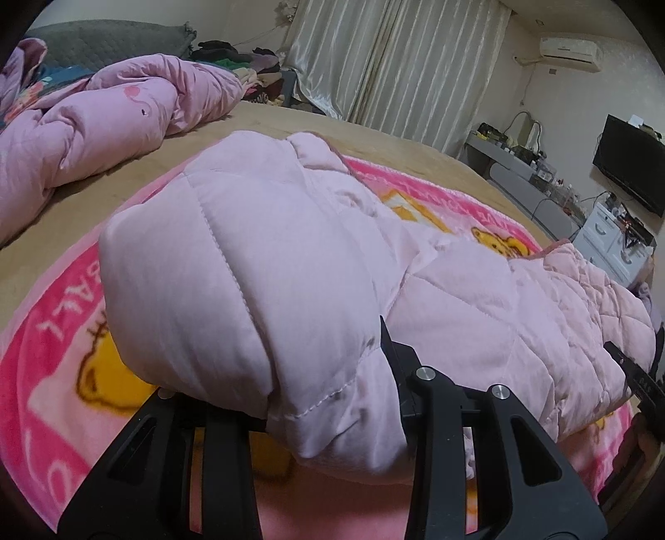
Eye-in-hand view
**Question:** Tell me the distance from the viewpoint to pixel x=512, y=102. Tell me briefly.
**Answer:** Looks like 2.00 m.

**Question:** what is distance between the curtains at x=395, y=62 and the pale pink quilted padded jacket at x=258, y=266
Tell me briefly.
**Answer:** 2.78 m or so.

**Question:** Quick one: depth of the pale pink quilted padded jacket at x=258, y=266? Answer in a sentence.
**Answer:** That's 0.06 m.

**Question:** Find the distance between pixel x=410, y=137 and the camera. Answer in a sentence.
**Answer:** That's 2.44 m.

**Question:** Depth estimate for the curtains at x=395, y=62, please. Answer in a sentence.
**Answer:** The depth is 1.89 m.

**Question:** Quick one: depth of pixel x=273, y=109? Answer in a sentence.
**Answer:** I'd say 1.24 m.

